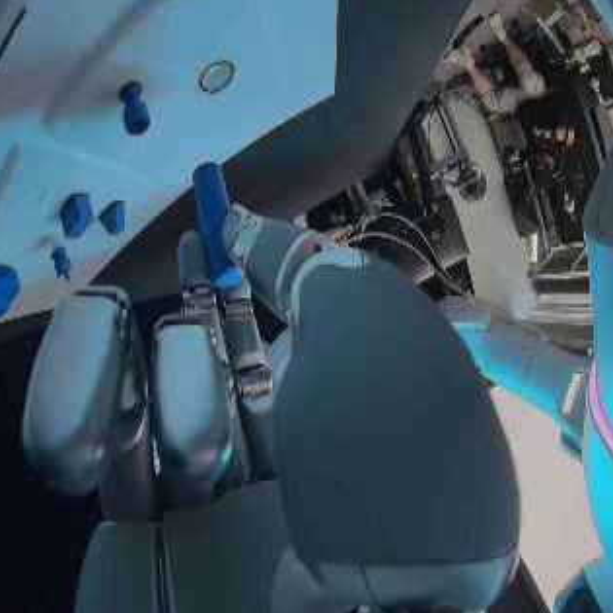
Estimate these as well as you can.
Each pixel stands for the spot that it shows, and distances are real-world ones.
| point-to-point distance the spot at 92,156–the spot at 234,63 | 9.7 centimeters. |
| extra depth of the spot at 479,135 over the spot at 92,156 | 207.3 centimeters. |
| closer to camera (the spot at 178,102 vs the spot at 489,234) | The spot at 178,102. |
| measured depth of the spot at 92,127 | 10.0 centimeters. |
